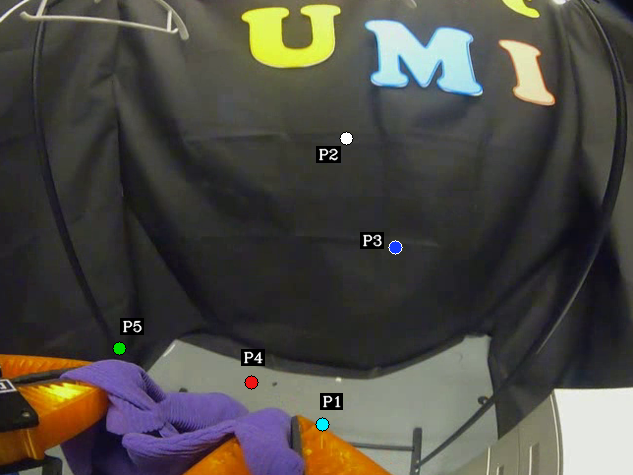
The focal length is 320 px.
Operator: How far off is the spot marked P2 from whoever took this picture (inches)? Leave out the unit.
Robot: 34.9
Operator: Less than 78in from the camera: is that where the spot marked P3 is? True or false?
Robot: True.
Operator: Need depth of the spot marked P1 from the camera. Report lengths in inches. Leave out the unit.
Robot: 32.2
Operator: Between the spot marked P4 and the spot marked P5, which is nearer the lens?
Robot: spot marked P5
